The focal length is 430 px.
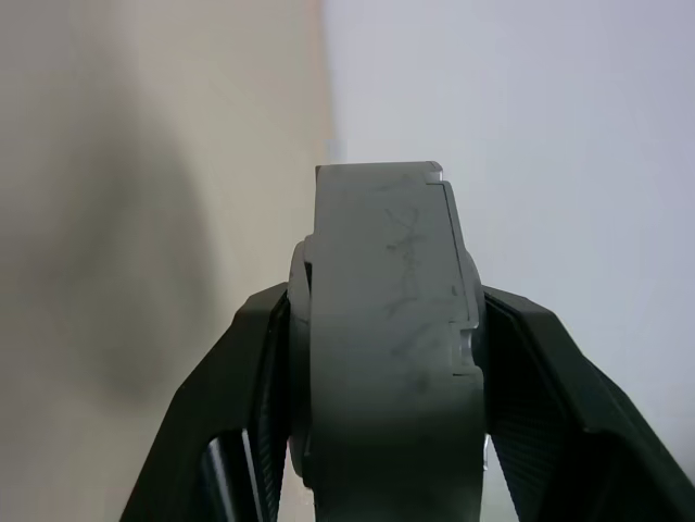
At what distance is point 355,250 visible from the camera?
8.2 cm

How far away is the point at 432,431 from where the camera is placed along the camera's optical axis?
0.217 ft

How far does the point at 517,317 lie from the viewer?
7.5 cm

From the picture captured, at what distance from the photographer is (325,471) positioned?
6.7 centimetres

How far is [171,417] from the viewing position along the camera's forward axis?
0.198ft

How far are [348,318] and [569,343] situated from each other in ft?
0.12

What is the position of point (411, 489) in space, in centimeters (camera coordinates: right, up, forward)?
(1.0, -3.6, 6.7)

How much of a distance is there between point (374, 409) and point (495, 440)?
0.103 ft

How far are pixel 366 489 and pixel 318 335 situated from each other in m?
0.03

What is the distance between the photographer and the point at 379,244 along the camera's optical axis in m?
0.08

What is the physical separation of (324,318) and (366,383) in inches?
0.51

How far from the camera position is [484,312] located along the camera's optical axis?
80mm

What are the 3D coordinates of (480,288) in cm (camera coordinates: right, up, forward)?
(2.5, -0.5, 8.1)

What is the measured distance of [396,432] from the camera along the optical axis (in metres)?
0.07

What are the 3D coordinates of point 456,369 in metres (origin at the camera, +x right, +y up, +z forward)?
(0.017, -0.017, 0.067)

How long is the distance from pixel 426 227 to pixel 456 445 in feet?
0.13

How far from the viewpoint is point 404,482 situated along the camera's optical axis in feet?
0.22

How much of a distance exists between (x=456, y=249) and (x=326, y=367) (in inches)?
1.30
